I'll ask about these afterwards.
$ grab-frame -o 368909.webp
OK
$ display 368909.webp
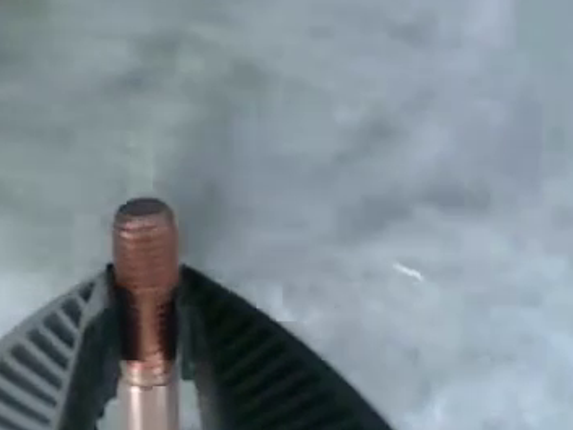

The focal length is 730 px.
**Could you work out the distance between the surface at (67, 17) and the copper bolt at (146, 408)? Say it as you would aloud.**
sixty-two millimetres

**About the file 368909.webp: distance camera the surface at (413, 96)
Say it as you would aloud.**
one hundred fourteen millimetres

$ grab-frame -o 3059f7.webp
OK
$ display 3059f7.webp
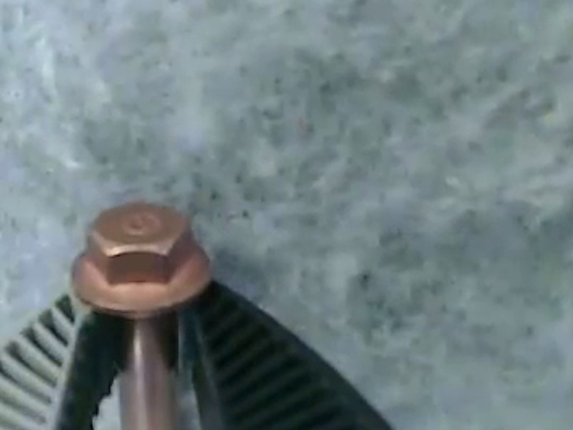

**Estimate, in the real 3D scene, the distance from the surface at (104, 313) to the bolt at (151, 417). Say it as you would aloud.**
twenty-two millimetres

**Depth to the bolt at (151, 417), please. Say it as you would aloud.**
one hundred twenty-one millimetres

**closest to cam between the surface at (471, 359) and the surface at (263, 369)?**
the surface at (263, 369)

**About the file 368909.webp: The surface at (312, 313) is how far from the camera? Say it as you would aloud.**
one hundred thirty-two millimetres

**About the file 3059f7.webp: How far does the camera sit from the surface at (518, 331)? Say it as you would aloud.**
one hundred thirty-nine millimetres

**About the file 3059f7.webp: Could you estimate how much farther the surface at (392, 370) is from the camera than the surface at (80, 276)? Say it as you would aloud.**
twenty-eight millimetres

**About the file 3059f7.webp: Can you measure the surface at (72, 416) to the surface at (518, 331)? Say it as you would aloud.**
eighty-three millimetres

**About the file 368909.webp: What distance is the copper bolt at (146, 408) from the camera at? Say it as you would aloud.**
one hundred seventeen millimetres

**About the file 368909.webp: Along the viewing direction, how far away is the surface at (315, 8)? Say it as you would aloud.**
one hundred six millimetres

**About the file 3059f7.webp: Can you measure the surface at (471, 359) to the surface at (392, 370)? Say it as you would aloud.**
fifteen millimetres

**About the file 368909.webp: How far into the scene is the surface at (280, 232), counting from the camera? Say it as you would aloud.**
one hundred twenty-three millimetres

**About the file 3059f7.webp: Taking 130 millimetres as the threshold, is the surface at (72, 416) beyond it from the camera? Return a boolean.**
false

